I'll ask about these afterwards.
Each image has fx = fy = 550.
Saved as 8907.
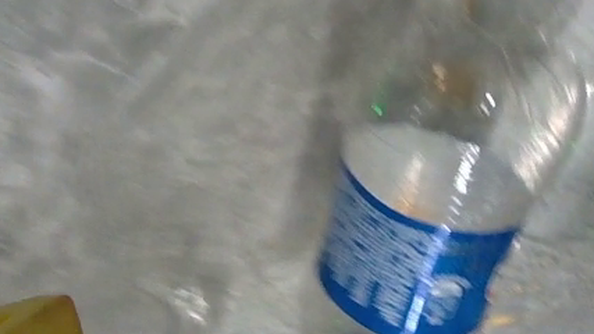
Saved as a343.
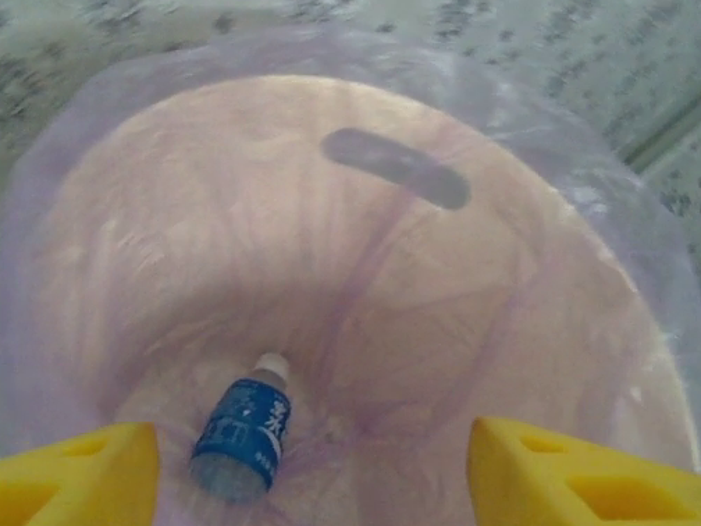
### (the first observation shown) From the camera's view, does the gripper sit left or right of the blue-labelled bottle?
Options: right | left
left

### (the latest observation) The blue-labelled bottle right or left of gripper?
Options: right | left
left

